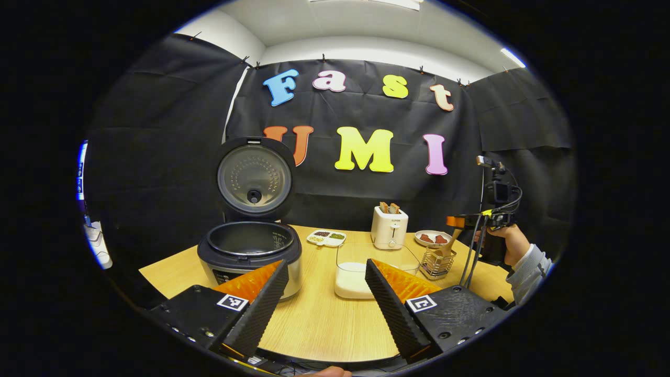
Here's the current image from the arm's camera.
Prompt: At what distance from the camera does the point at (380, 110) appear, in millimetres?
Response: 882 mm

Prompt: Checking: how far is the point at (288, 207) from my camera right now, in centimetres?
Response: 43.9 cm

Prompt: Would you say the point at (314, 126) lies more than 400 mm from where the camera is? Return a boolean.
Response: true

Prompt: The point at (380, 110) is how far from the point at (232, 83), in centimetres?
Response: 105.8 cm

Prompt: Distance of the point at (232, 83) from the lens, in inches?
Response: 30.6 in

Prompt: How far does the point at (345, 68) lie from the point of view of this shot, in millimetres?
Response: 863 mm

